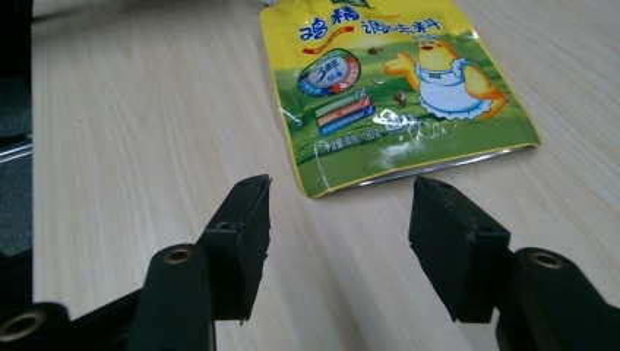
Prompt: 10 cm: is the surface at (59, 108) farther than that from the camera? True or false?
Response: true

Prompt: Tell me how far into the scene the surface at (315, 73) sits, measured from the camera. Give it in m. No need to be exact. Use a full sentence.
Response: Along the camera's viewing axis, the surface at (315, 73) is 0.20 m out.

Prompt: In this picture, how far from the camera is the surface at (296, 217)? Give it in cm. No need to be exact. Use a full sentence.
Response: The camera sees the surface at (296, 217) at a depth of 17 cm.

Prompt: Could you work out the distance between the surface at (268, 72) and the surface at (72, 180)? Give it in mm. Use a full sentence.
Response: The distance of the surface at (268, 72) from the surface at (72, 180) is about 143 mm.

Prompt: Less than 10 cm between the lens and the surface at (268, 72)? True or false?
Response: false

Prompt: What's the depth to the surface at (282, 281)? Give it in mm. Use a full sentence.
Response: The z-distance from the camera to the surface at (282, 281) is 157 mm.

